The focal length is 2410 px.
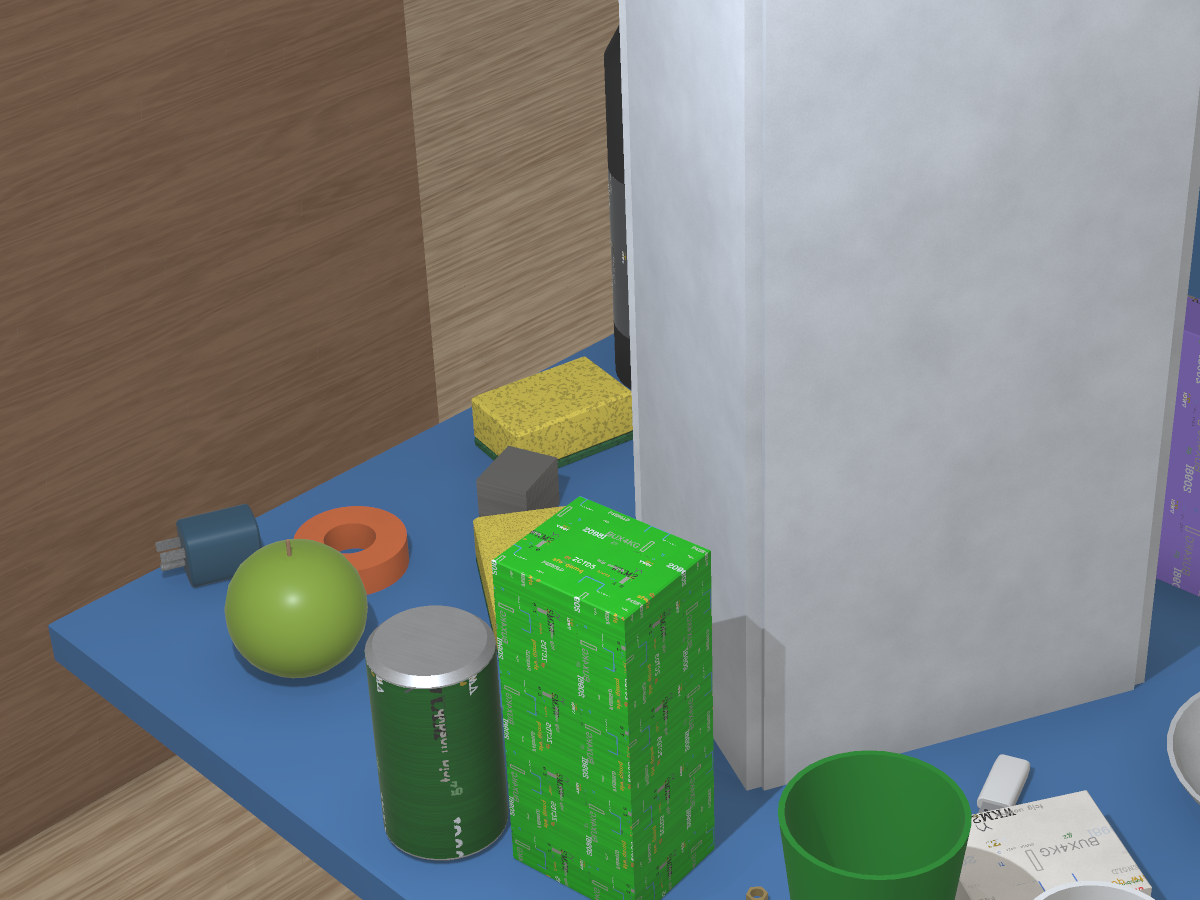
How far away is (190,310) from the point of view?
8.213ft

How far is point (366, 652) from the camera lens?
1.21 meters

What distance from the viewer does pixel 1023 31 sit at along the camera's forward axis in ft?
3.60

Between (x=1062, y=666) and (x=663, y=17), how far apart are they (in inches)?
16.91

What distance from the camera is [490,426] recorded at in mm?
1553

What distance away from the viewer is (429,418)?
9.251 ft

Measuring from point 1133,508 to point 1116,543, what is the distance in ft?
0.07

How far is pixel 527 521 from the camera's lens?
1451 millimetres

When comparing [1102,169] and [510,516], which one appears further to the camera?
[510,516]

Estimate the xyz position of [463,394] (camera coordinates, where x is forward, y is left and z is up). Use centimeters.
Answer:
(337.7, 19.1, 7.8)

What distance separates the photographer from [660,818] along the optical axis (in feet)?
3.92

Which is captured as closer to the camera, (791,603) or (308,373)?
(791,603)

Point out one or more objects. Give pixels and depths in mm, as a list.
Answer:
- plug (1003, 783): 1274 mm
- can (438, 731): 1200 mm

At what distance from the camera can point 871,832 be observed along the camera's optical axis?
3.789 feet

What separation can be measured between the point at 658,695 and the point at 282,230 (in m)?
1.49

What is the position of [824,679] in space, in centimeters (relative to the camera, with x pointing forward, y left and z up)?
(126.3, -11.8, -12.0)

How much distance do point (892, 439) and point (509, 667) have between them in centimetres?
22.0

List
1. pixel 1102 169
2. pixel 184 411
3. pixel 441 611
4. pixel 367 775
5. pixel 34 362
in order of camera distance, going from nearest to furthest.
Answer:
1. pixel 1102 169
2. pixel 441 611
3. pixel 367 775
4. pixel 34 362
5. pixel 184 411
